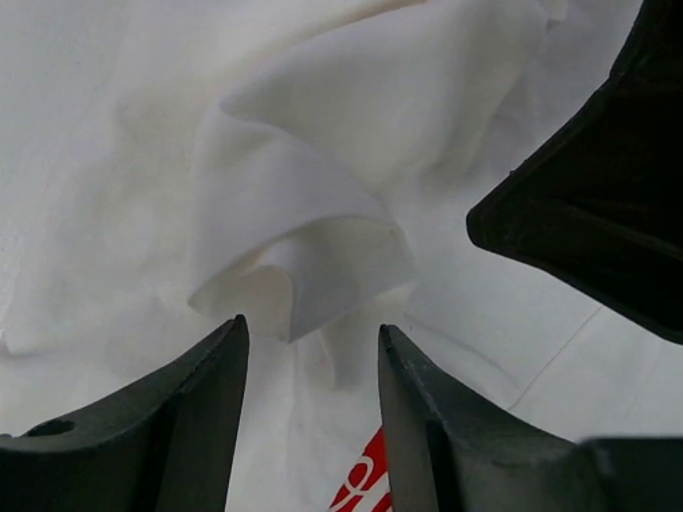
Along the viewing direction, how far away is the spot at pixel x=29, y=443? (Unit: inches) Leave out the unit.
2.4
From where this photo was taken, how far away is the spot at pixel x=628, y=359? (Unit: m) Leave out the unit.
0.240
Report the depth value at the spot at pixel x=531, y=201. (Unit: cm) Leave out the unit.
15.3
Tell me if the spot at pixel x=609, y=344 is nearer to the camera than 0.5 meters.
yes
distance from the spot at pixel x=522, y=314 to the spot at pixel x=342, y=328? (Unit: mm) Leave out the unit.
84
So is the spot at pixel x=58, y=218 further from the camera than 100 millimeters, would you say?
yes
